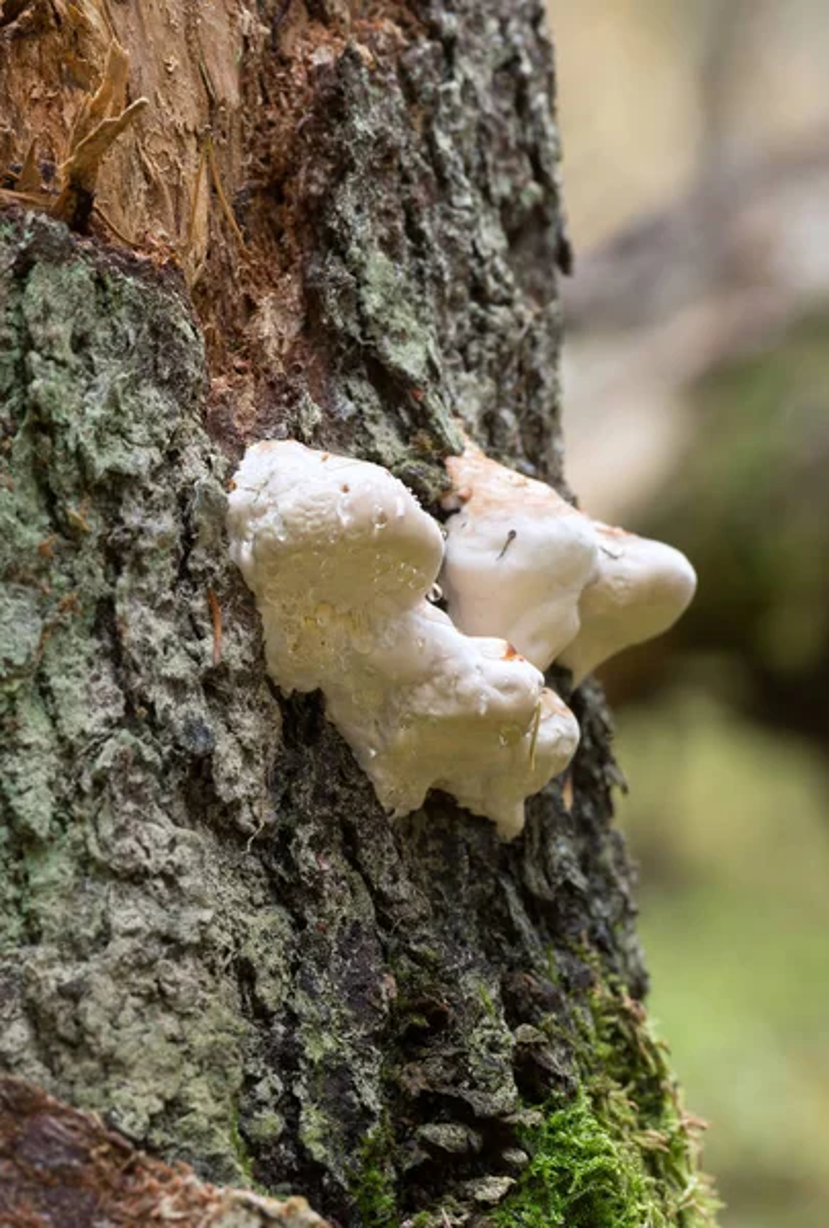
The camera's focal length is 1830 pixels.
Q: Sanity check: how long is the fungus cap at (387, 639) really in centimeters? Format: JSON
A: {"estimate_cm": 10.5}
